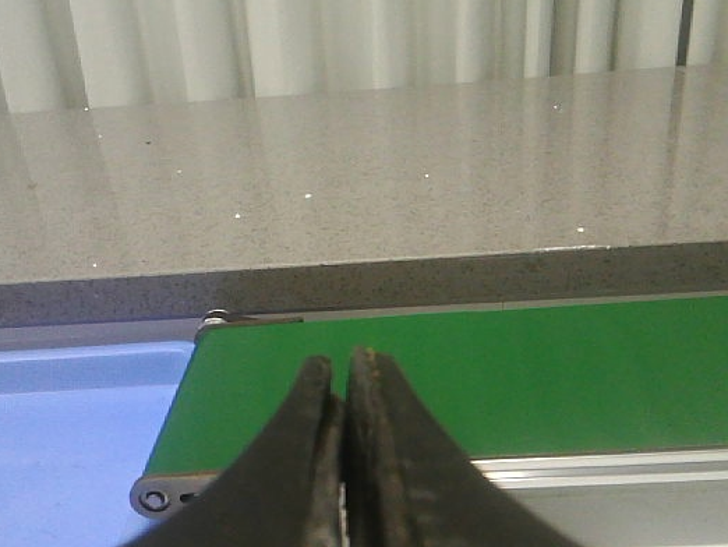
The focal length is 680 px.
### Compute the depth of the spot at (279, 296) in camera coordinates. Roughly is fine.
22 inches

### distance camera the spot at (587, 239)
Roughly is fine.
21 inches

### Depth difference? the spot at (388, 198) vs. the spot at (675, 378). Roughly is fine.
9 inches

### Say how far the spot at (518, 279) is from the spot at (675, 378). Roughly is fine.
6 inches

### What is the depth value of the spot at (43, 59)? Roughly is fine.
44 inches

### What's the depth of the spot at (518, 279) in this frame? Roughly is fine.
21 inches

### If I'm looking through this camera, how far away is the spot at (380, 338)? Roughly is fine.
19 inches

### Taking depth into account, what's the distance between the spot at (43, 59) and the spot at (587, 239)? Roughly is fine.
38 inches

